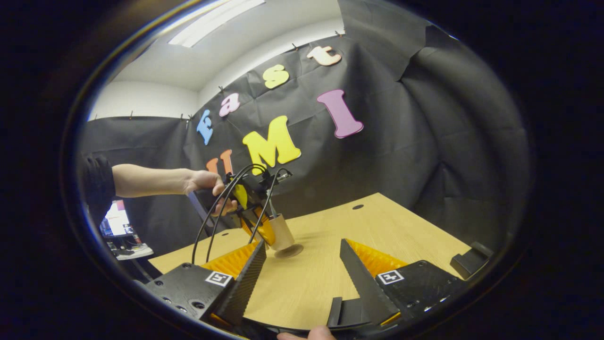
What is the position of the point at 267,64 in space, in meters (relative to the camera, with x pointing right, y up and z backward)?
(-0.302, 1.045, -0.913)

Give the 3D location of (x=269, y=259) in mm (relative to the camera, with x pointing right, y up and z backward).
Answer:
(-96, -272, -362)

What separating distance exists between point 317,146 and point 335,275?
0.651 meters

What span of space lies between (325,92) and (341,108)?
6.12 inches

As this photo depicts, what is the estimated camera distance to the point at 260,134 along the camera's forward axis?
2.923 feet

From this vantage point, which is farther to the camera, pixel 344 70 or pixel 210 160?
pixel 210 160

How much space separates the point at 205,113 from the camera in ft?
3.886

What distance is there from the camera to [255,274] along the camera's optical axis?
97 mm

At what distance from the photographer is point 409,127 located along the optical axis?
0.569m

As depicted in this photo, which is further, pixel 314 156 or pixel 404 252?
pixel 314 156

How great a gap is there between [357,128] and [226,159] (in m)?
0.895

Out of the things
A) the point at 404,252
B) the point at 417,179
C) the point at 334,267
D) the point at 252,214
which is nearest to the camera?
the point at 404,252

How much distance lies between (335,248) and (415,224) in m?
0.207

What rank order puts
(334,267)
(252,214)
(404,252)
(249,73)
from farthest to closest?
(249,73), (252,214), (334,267), (404,252)

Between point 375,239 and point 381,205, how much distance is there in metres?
0.239

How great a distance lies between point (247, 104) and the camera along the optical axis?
3.189 ft

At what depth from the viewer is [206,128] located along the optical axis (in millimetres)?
1161

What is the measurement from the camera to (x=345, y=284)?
175mm

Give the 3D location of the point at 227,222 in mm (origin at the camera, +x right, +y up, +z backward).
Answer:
(-594, -425, -1026)

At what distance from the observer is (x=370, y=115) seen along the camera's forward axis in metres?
0.644

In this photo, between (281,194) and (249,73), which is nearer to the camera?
(281,194)

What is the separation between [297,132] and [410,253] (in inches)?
30.55

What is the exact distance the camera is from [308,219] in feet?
2.218
